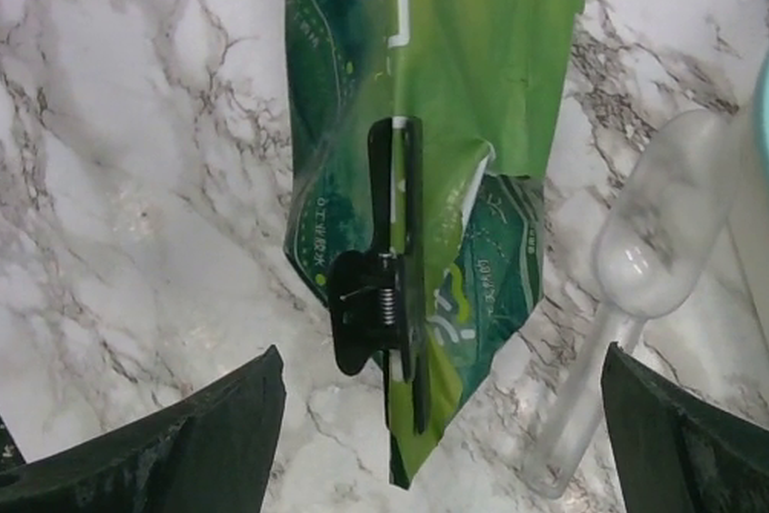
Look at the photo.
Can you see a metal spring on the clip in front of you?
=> Yes, a small coiled metal spring is visible on the clip.
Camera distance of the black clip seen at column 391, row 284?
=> Looking through the camera, the black clip seen at column 391, row 284 is about 170 millimeters away.
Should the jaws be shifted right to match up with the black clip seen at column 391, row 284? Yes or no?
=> no
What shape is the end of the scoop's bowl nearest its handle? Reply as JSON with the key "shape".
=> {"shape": "rounded"}
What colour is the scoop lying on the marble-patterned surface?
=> The scoop is clear and colourless.
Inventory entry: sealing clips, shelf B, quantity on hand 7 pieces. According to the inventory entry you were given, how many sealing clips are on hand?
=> 7 pieces
